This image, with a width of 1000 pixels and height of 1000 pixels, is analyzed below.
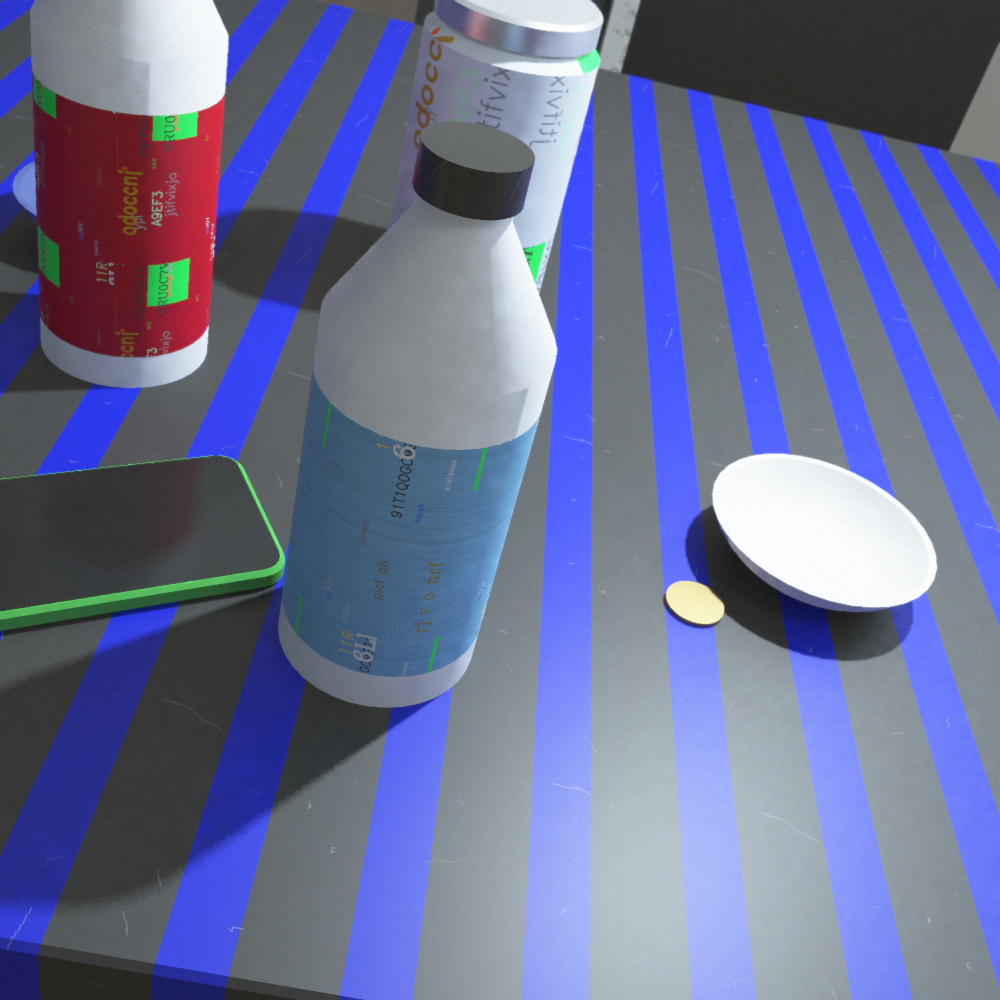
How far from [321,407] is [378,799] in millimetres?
120

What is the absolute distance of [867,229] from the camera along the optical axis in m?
0.798

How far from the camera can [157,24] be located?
1.339ft

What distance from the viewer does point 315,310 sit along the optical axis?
569 millimetres

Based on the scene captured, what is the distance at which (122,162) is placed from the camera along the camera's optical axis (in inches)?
16.90

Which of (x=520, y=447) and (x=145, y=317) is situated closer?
(x=520, y=447)

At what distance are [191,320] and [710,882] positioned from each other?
29.9cm

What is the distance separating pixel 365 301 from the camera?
31.5 centimetres

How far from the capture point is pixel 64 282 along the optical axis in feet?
1.522

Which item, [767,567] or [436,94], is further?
[436,94]

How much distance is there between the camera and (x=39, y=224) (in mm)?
462

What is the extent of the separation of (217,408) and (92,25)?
154mm

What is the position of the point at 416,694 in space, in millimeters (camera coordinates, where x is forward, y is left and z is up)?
(388, 27, -64)

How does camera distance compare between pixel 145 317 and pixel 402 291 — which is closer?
pixel 402 291

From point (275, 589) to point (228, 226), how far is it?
0.269 metres

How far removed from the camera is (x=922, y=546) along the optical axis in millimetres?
488

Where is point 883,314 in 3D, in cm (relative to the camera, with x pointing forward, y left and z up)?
(70.0, -22.6, 10.9)
